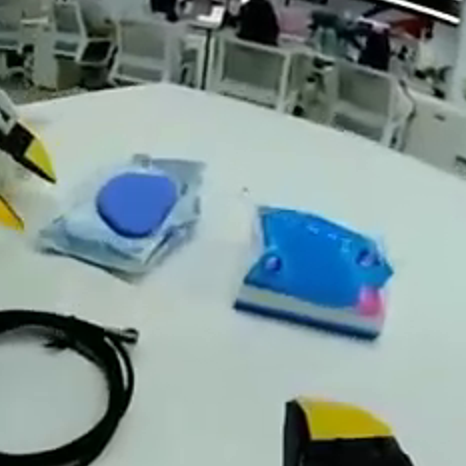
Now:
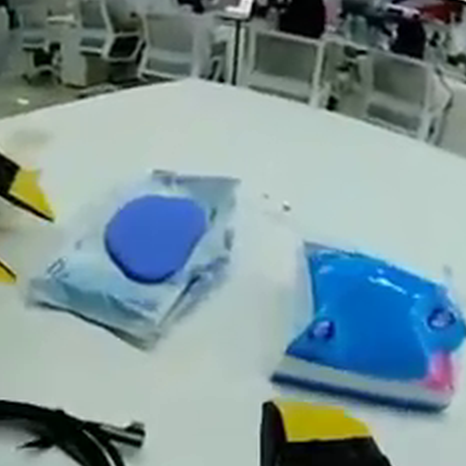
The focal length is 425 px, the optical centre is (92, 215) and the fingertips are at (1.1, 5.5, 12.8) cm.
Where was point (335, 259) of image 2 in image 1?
[280, 213]
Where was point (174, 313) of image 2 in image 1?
[154, 258]
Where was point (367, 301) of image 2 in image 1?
[306, 244]
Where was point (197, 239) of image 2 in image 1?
[171, 205]
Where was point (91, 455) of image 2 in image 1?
[99, 351]
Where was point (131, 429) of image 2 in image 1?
[127, 331]
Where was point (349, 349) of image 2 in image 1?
[293, 279]
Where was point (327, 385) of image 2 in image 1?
[280, 311]
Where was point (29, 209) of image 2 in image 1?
[37, 171]
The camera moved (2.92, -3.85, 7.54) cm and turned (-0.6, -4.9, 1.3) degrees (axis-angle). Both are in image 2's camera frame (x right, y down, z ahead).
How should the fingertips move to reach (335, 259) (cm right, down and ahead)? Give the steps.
In image 1: (280, 213)
Lens distortion: too large to triangulate
Depth ~ 25.2 cm
Right of the camera ~ 16.3 cm
Down from the camera ~ 2.9 cm
From the fingertips = (right, down, depth) - fingertips = (16.3, 2.9, 25.2) - (1.1, 5.5, 12.8) = (15.2, -2.6, 12.4) cm
Between the fingers? no
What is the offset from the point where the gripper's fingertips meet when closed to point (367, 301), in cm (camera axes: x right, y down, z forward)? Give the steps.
In image 1: (306, 244)
Lens distortion: too large to triangulate
Depth ~ 22.1 cm
Right of the camera ~ 17.1 cm
Down from the camera ~ 5.3 cm
From the fingertips = (right, down, depth) - fingertips = (17.1, 5.3, 22.1) - (1.1, 5.5, 12.8) = (16.0, -0.2, 9.3) cm
Between the fingers? no
